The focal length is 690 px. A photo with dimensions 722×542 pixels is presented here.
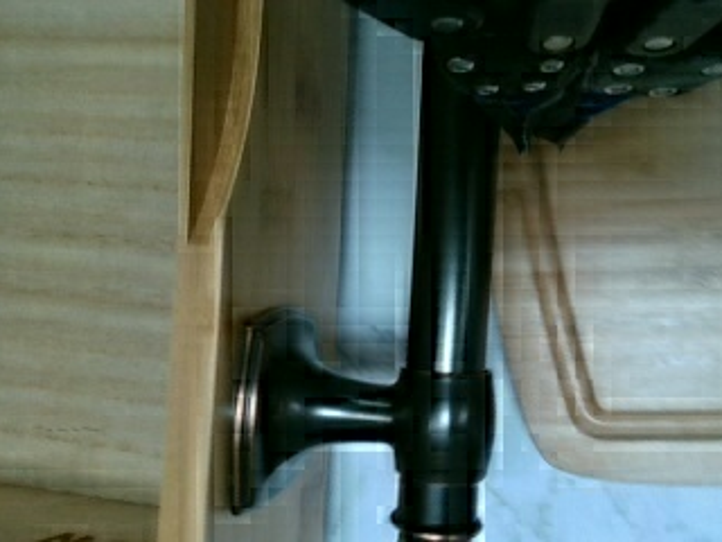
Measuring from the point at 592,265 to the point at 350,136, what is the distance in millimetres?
97

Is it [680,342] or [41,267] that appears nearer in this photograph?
[680,342]

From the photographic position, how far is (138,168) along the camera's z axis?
0.264m

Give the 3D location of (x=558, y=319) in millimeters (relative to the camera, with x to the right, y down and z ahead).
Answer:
(65, 16, 228)

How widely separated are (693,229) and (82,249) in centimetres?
21.7

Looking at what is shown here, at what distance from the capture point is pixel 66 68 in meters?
0.272

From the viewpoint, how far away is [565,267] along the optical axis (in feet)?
0.746

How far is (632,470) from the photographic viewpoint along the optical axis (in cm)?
22.3

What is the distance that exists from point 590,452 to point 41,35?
0.253 m

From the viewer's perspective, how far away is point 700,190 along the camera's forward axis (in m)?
0.216

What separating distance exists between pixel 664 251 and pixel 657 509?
3.35 inches

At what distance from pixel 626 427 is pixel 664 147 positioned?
0.299 ft

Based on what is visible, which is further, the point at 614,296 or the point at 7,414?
the point at 7,414

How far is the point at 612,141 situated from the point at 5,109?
22.8 centimetres

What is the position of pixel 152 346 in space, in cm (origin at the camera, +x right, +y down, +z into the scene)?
(-7.6, 2.8, 26.1)

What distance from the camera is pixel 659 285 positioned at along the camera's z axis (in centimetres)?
21.9

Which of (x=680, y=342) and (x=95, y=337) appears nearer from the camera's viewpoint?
(x=680, y=342)

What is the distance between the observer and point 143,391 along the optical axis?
0.262 m

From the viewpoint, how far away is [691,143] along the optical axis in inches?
8.52

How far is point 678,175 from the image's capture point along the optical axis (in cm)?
21.7

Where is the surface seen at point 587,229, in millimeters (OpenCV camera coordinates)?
(74, -14, 225)
